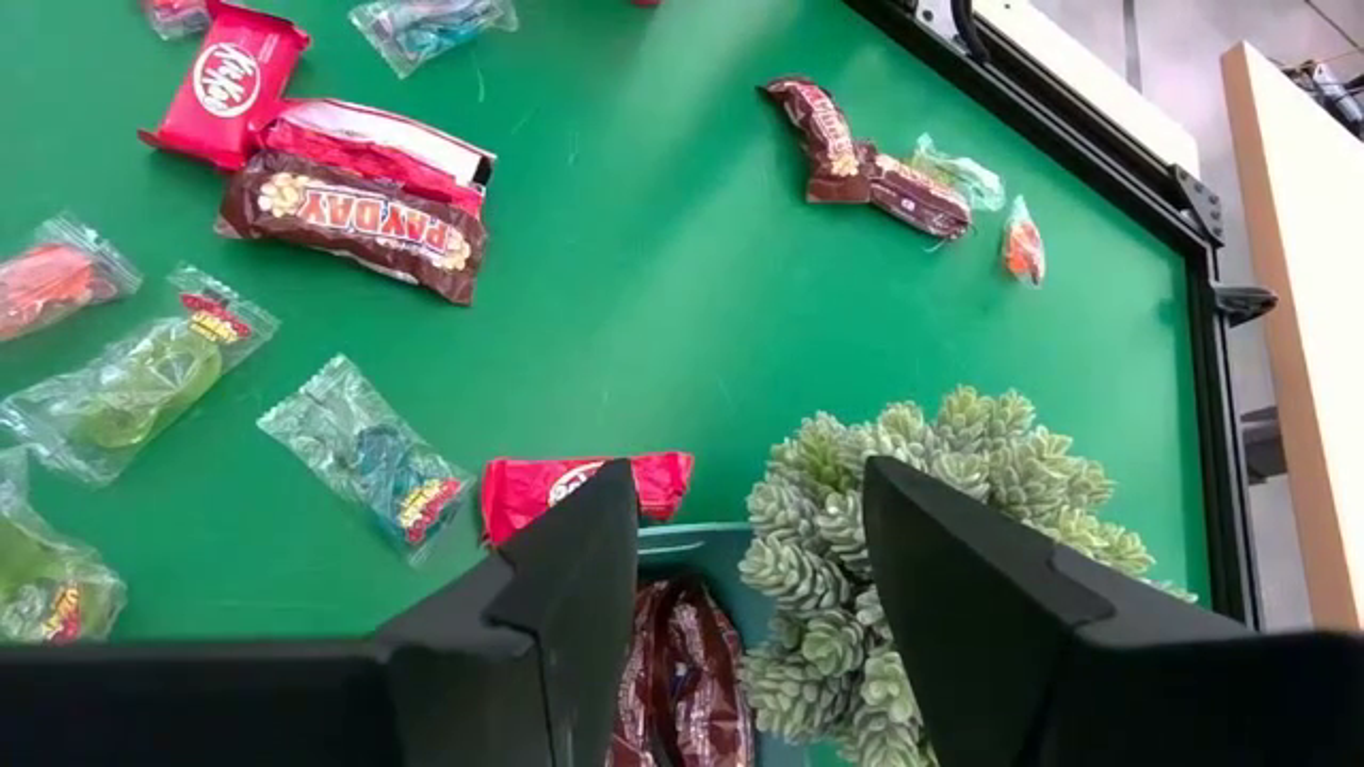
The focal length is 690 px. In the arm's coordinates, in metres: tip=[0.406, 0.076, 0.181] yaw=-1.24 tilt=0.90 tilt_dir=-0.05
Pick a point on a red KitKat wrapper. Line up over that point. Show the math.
Red KitKat wrapper: pixel (224, 105)
Spot straight below the gripper: (506, 622)
Gap right in the picture ≈ -0.136 m
Gap up in the picture ≈ 0.181 m
Picture right, in the arm's axes = (cos(yaw), sin(yaw)) = (cos(-1.24), sin(-1.24)) = (0.325, -0.946)
Picture up, in the arm's axes = (-sin(yaw), cos(yaw)) = (0.946, 0.325)
Move = gap right * picture right + gap up * picture up = -0.136 * (0.325, -0.946) + 0.181 * (0.946, 0.325) = (0.127, 0.187) m
New position = tip + move = (0.406, 0.076) + (0.127, 0.187) = (0.533, 0.263) m
Length of the move = sqrt(0.127^2 + 0.187^2) = 0.226 m
Lined up before the move (within 0.02 m)? 0.226 >= 0.02, so no
